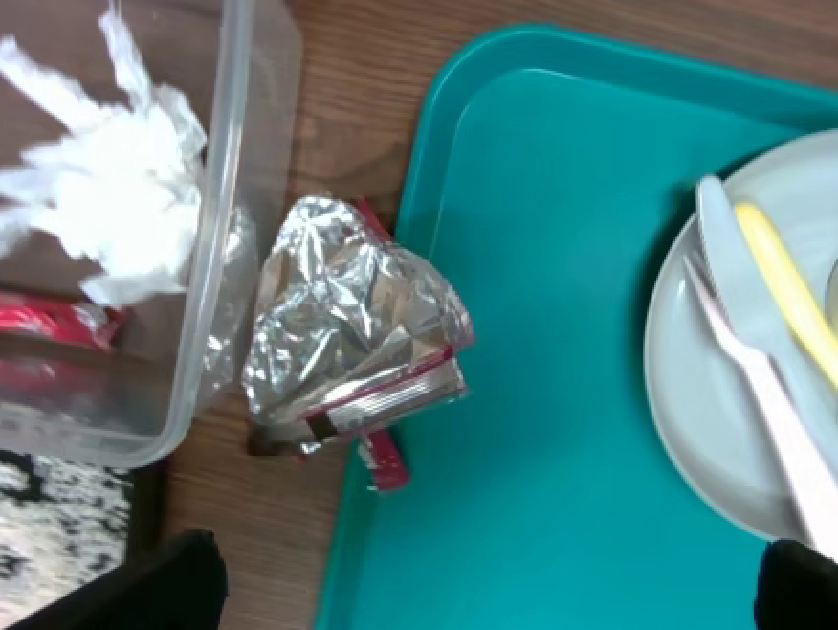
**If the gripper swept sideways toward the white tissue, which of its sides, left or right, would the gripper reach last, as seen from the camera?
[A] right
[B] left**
[B]

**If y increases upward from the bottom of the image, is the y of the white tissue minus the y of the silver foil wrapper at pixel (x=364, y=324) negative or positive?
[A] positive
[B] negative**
[A]

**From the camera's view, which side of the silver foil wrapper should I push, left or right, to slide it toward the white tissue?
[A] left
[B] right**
[B]

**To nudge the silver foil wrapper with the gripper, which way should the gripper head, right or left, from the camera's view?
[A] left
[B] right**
[A]

